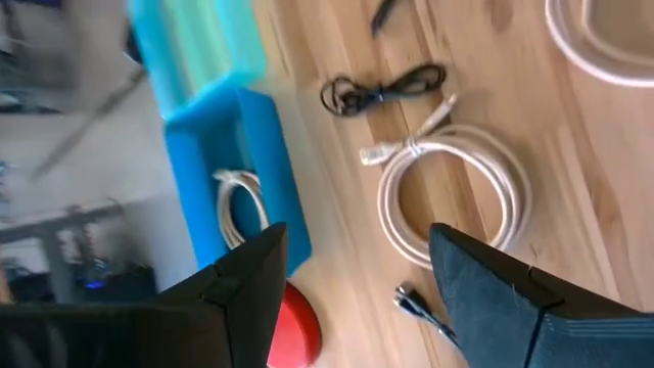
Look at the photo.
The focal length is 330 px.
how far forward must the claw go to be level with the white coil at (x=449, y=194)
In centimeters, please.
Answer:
21.8
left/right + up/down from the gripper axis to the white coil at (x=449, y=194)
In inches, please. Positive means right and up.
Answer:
4.4, -2.7
